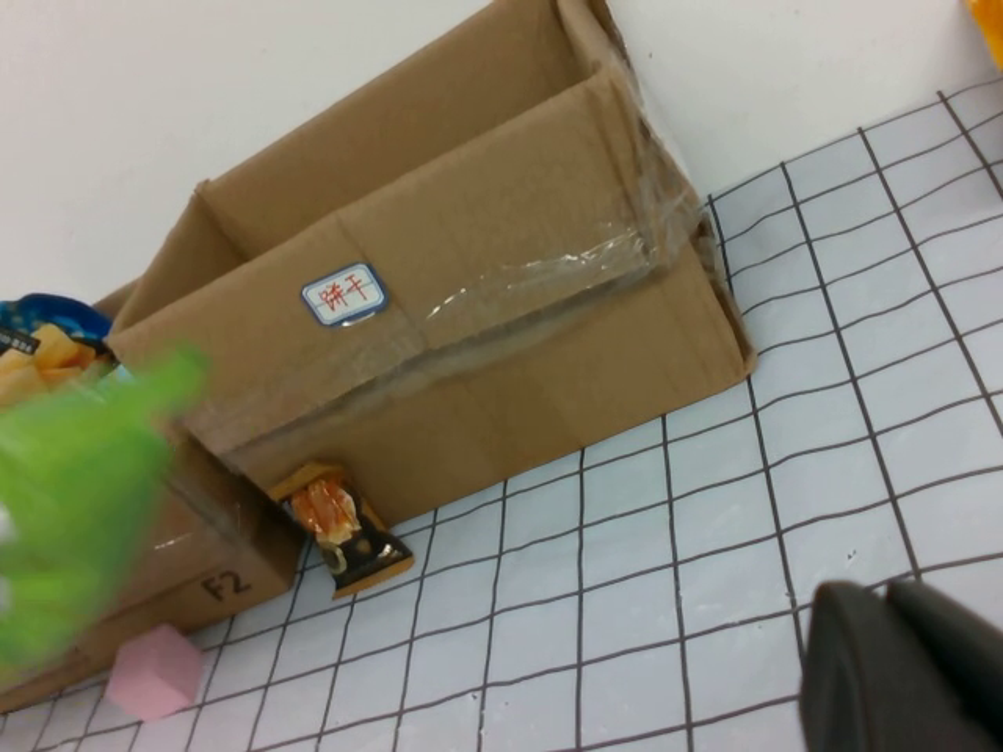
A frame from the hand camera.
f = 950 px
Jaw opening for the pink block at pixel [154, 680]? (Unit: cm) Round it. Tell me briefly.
The span of the pink block at pixel [154, 680] from edge to edge is 5 centimeters.
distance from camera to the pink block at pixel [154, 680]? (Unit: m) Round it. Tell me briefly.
In camera coordinates, the pink block at pixel [154, 680] has a depth of 0.53 meters.
